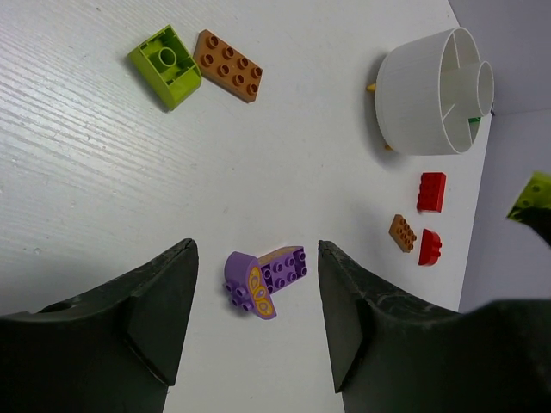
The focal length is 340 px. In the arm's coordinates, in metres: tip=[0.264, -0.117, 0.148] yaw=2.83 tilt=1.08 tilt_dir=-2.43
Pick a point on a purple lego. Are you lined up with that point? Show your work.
Purple lego: pixel (253, 279)
Where the gripper would land if lowered straight down: (132, 228)
Error right in the image ≈ 0.090 m
Error up in the image ≈ -0.047 m
Image right, in the arm's axes = (cos(yaw), sin(yaw)) = (cos(2.83), sin(2.83)) = (-0.952, 0.307)
Image up, in the arm's axes = (-sin(yaw), cos(yaw)) = (-0.307, -0.952)
Move = error right * image right + error up * image up = 0.090 * (-0.952, 0.307) + (-0.047) * (-0.307, -0.952) = (-0.071, 0.072) m
Target = tip + move = (0.264, -0.117) + (-0.071, 0.072) = (0.193, -0.045) m
Length of the move = sqrt((-0.071)^2 + 0.072^2) = 0.101 m
Lined up (within 0.02 m)? 0.101 >= 0.02, so no
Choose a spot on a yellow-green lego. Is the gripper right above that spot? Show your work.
Yellow-green lego: pixel (161, 58)
Where the gripper would land if lowered straight down: (132, 228)
Error right in the image ≈ 0.016 m
Error up in the image ≈ 0.123 m
Image right, in the arm's axes = (cos(yaw), sin(yaw)) = (cos(2.83), sin(2.83)) = (-0.952, 0.307)
Image up, in the arm's axes = (-sin(yaw), cos(yaw)) = (-0.307, -0.952)
Move = error right * image right + error up * image up = 0.016 * (-0.952, 0.307) + 0.123 * (-0.307, -0.952) = (-0.053, -0.112) m
Target = tip + move = (0.264, -0.117) + (-0.053, -0.112) = (0.211, -0.229) m
Length of the move = sqrt((-0.053)^2 + (-0.112)^2) = 0.124 m
Lined up (within 0.02 m)? 0.124 >= 0.02, so no
